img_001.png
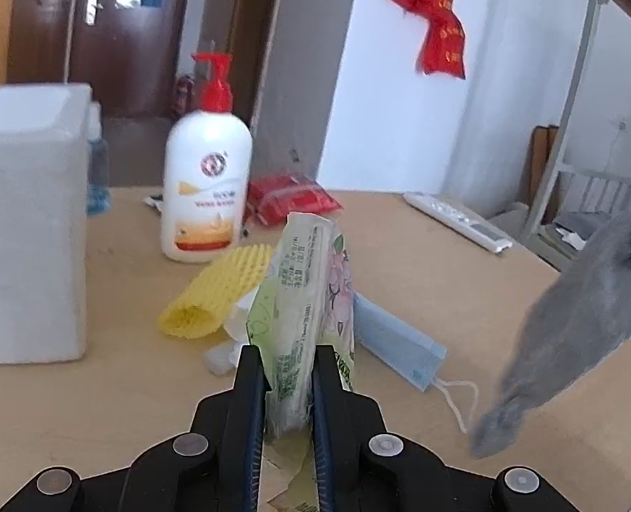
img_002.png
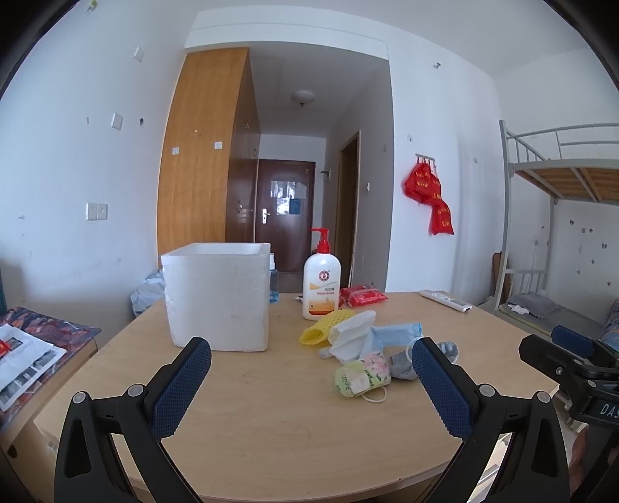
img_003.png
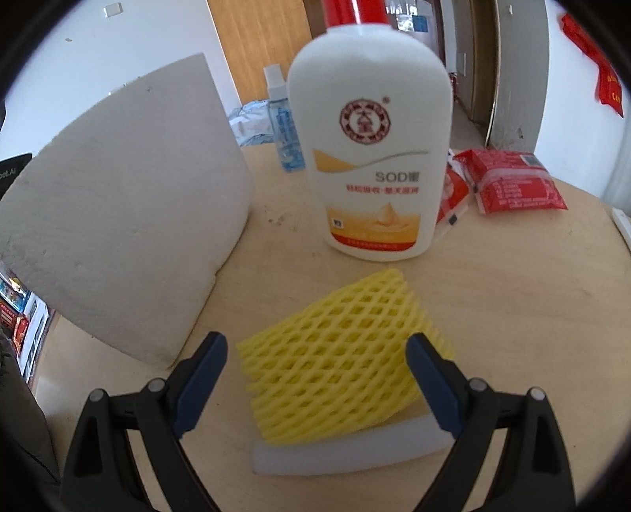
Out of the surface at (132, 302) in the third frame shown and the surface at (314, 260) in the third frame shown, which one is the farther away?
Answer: the surface at (314, 260) in the third frame shown
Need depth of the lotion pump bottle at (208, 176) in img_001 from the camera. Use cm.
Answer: 38.4 centimeters
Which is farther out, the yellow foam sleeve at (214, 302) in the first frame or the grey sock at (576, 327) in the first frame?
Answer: the yellow foam sleeve
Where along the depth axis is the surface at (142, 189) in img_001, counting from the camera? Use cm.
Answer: 54.6 centimeters
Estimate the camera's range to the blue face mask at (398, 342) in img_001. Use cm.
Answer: 33.3 centimeters
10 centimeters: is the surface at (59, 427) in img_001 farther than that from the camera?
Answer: yes
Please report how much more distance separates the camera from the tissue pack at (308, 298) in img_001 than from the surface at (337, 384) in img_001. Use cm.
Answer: 2.2 centimeters
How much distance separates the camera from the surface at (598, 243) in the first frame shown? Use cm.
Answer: 19.2 centimeters
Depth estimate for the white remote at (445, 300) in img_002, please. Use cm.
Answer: 61.6 centimeters
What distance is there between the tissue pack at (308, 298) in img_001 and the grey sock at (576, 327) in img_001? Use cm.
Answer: 14.0 centimeters
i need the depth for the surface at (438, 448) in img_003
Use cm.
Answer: 8.7 centimeters
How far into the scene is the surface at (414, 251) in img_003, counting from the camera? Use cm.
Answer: 15.1 centimeters
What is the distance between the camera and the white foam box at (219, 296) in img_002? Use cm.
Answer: 33.9 centimeters
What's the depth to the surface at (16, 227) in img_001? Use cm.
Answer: 21.2 centimeters
